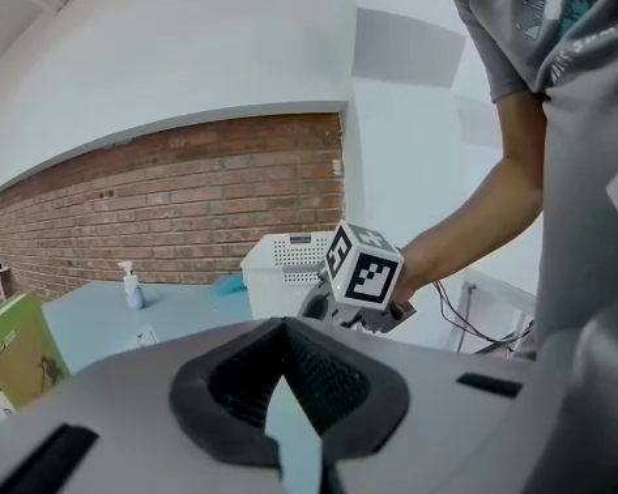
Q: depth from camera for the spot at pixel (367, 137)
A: 53.8 cm.
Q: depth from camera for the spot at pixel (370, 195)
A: 57.6 cm.
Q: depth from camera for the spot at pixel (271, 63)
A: 49.0 cm.
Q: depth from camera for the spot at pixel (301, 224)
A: 76.0 cm.
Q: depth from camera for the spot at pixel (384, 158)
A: 55.5 cm.
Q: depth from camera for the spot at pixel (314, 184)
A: 73.3 cm.
